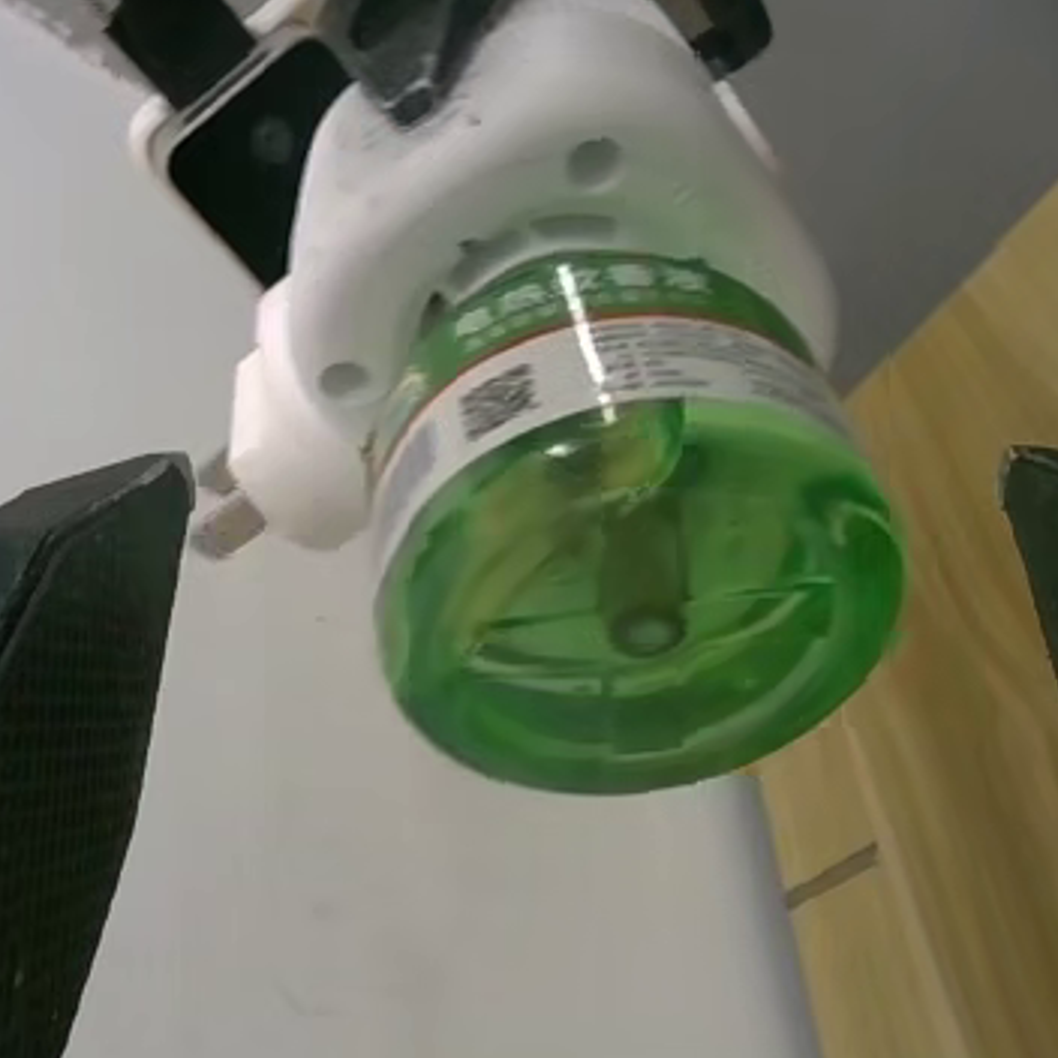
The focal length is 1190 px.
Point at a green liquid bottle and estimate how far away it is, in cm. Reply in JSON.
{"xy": [635, 539], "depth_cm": 10.0}
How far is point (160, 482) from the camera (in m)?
0.093
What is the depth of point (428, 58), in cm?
12.7
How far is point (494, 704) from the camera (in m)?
0.106
